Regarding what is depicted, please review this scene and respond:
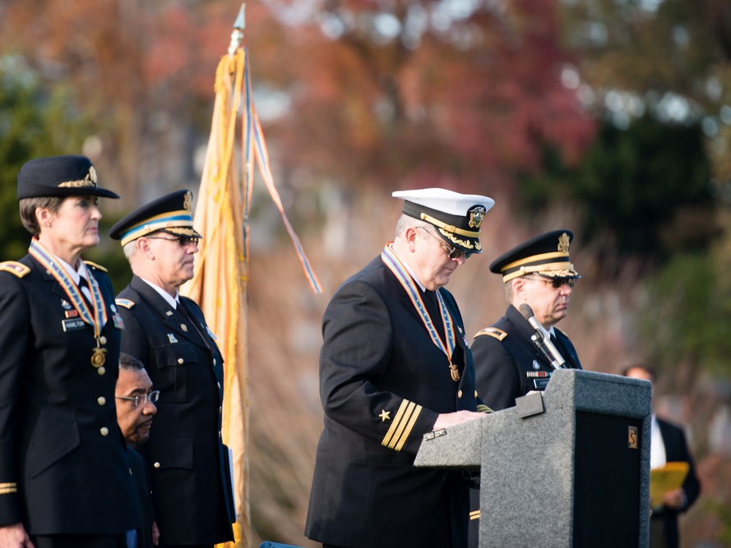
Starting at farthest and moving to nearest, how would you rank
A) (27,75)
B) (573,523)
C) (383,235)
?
(27,75) → (383,235) → (573,523)

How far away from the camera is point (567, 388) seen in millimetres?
8325

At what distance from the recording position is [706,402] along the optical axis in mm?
35499

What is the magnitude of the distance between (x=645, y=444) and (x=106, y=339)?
2012mm

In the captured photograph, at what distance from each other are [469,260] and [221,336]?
710 inches

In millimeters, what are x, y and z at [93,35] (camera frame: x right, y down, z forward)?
(-4861, -4259, 43659)

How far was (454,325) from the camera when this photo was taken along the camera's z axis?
10.2m

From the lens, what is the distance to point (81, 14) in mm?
42908

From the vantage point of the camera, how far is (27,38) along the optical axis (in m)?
43.8

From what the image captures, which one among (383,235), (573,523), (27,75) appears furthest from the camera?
(27,75)

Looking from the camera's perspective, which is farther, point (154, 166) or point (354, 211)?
point (154, 166)

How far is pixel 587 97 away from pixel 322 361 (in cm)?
4338

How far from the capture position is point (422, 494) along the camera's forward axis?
376 inches

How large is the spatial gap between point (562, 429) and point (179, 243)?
324 cm

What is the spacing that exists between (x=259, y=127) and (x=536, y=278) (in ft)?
7.53

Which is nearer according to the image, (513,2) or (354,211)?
(354,211)

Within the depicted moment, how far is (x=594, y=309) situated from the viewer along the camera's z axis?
3521 centimetres

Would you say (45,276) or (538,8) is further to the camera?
(538,8)

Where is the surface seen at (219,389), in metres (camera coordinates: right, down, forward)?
(-0.65, 0.52, 10.87)

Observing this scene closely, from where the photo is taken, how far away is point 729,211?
45.8 meters

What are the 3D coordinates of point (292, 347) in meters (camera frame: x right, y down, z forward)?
(-0.96, 0.96, 32.15)

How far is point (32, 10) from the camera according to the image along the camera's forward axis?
44.3 metres

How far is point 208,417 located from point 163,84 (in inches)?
1379
